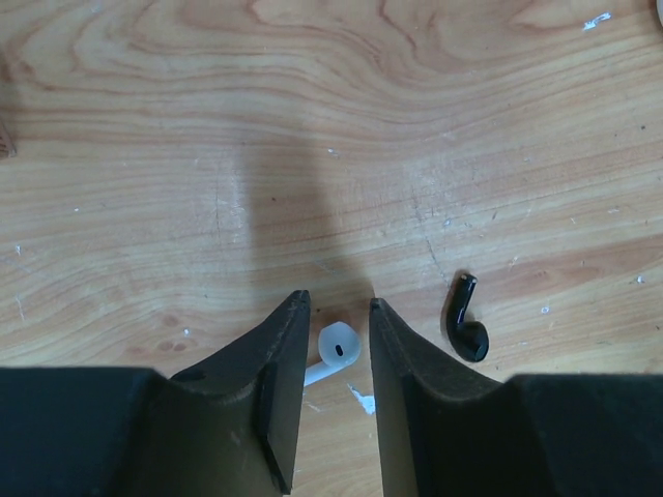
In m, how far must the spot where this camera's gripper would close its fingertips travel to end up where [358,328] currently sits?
0.016

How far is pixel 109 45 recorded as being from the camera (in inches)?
4.82

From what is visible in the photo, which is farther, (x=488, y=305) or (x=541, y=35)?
(x=488, y=305)

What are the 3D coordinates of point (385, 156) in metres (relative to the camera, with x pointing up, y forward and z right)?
(0.033, 0.139, 0.016)

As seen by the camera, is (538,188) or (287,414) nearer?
(287,414)

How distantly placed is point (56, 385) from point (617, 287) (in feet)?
0.610

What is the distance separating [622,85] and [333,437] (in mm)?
172

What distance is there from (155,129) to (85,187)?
0.031m

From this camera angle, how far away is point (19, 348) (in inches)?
5.87

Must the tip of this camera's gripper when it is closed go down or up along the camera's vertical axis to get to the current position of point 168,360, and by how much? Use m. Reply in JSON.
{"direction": "down", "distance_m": 0.023}

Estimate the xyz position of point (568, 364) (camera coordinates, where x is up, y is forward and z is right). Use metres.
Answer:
(-0.048, 0.170, 0.097)

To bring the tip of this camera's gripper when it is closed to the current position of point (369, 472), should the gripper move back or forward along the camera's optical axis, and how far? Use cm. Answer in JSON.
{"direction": "forward", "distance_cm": 2.9}

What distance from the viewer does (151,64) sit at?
0.409 feet

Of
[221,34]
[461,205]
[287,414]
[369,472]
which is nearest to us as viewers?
[287,414]

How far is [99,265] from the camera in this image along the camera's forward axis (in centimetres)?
14.2

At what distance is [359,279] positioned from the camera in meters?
0.151

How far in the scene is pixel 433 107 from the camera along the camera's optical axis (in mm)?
135

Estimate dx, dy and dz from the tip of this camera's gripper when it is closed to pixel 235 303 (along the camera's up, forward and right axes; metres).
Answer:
(-0.001, 0.001, -0.037)

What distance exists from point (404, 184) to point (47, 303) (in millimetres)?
135

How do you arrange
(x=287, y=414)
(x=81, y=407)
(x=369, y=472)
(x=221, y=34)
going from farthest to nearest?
(x=369, y=472) > (x=221, y=34) > (x=287, y=414) > (x=81, y=407)

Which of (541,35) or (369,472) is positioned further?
(369,472)

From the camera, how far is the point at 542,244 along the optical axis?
152 mm

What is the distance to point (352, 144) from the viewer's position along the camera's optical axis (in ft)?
0.448

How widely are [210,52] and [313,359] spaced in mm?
114

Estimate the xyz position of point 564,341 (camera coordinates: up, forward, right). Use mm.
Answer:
(-37, 166, 93)

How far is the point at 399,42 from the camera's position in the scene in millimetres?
128

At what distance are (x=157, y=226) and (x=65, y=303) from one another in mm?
46
